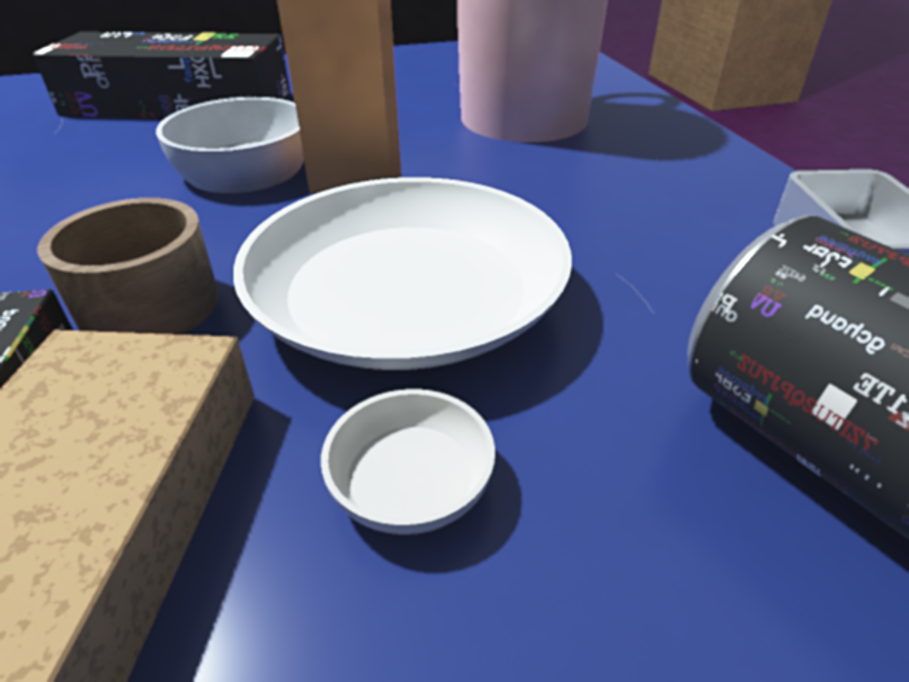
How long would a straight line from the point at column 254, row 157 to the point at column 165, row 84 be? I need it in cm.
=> 15.3
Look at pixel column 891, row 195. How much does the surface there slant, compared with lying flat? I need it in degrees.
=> 90
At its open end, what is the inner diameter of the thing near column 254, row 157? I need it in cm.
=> 7.9
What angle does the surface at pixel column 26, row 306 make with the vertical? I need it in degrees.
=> 90
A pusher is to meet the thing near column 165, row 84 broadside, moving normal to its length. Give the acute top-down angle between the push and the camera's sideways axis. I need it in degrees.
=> 85
